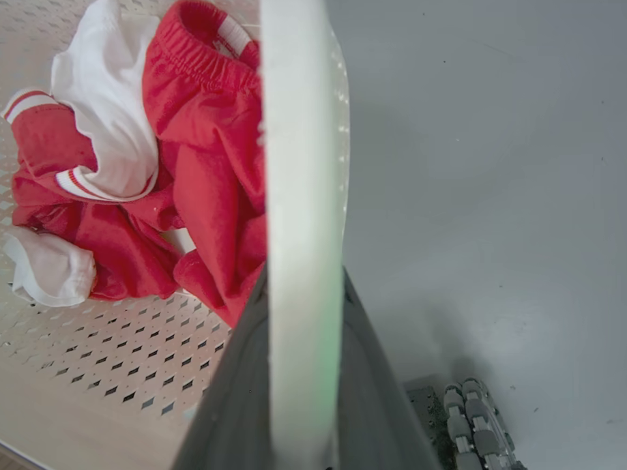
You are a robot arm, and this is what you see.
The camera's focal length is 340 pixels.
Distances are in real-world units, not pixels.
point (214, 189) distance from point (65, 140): 11.2 cm
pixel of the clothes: (148, 183)
